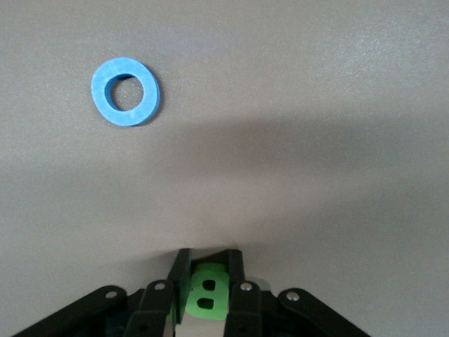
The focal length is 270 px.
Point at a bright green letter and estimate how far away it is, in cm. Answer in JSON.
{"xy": [206, 294], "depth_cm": 15.1}
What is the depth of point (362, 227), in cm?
15.7
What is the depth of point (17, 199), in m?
0.148
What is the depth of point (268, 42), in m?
0.137
